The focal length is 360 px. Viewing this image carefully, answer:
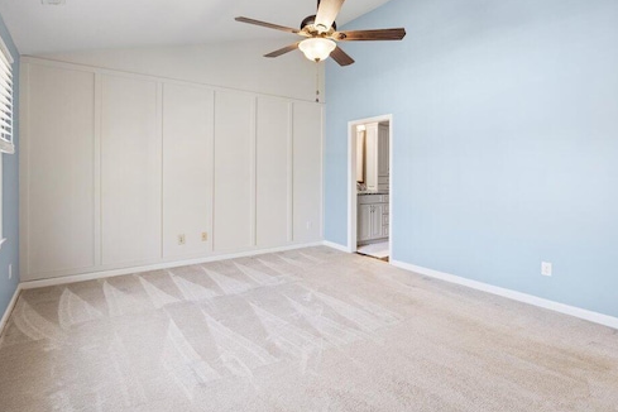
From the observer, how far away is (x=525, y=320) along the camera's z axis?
3052mm

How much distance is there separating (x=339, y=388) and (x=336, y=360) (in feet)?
0.97

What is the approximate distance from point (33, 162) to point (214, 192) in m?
1.95

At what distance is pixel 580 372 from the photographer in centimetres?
230

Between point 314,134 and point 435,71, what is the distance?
2102 millimetres

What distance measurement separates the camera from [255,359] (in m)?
2.35

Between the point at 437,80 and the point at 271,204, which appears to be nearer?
the point at 437,80

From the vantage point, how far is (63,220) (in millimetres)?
3677

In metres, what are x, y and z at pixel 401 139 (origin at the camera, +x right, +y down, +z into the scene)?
(1.15, -0.85, 4.47)

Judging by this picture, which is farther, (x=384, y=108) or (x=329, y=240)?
(x=329, y=240)

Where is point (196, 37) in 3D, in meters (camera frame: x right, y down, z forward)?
(-1.32, -1.98, 3.99)

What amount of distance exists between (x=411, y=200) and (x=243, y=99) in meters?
2.60

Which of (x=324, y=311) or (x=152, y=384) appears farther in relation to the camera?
(x=324, y=311)

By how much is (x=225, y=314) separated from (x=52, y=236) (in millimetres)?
2133

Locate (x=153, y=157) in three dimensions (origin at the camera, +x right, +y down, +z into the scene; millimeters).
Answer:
(-1858, -586, 4137)

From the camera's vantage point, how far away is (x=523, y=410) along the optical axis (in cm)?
193

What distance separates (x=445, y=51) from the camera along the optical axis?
154 inches

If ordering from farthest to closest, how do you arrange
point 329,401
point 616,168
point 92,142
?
point 92,142 → point 616,168 → point 329,401

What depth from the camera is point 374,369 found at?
89.4 inches

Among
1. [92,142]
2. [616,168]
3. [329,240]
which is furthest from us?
[329,240]

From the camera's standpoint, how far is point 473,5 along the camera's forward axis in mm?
3619

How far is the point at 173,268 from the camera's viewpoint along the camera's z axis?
4327 mm

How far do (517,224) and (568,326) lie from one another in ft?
3.06
